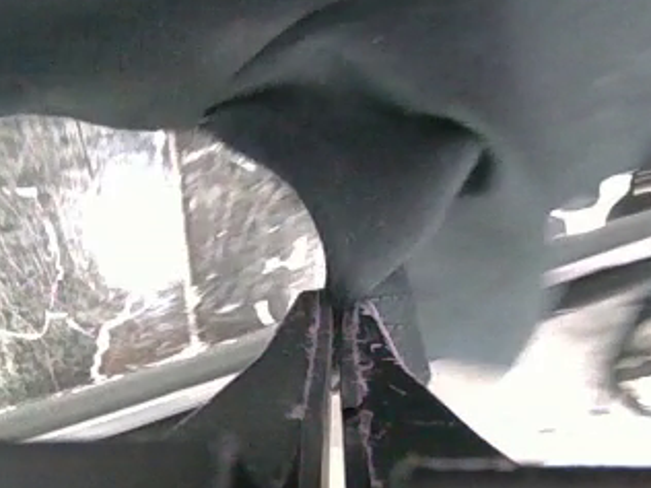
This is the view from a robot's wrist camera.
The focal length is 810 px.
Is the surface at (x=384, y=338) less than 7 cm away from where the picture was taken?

No

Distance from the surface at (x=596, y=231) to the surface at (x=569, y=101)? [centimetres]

Approx. 7.5 cm

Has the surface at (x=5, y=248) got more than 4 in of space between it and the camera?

Yes

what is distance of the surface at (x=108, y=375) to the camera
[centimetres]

Approx. 22.7 cm

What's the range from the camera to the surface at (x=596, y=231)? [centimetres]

Approx. 28.1 cm

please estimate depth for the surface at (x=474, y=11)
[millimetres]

Approx. 186 mm

